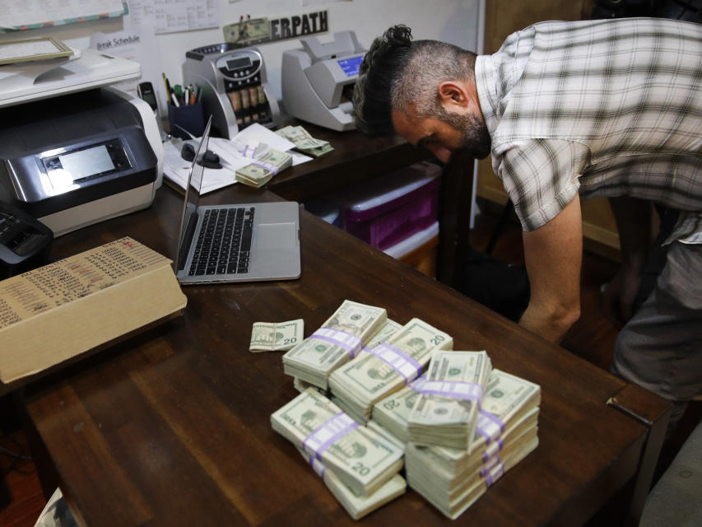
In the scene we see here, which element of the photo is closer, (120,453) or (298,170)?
(120,453)

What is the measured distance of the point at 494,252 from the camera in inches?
113

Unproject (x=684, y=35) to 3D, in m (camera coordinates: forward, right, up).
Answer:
(1.17, 0.66, 0.45)

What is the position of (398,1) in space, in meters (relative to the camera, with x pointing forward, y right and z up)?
(2.47, 0.20, 1.11)

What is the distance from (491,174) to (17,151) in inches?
90.5

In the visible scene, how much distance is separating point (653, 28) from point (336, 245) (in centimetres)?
77

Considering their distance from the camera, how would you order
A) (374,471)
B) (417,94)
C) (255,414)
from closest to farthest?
(374,471) < (255,414) < (417,94)

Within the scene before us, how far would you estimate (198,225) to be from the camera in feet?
4.46

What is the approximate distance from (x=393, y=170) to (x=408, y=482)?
1.30 metres

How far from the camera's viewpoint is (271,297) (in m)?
1.12

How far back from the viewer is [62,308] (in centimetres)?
90

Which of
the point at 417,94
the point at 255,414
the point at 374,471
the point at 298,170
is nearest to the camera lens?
the point at 374,471

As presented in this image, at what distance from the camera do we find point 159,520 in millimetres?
710

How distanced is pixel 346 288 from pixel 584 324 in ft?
5.15

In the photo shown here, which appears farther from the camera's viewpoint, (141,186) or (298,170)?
(298,170)

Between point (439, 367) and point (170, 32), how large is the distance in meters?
1.60

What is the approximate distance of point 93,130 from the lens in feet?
4.46

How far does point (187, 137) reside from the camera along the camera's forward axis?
1.82m

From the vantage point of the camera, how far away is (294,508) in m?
0.72

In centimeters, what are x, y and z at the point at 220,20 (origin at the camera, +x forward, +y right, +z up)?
(200, -45, 84)

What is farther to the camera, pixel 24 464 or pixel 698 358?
pixel 24 464

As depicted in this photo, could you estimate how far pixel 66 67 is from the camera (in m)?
1.38

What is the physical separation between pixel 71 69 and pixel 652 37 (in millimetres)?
1267
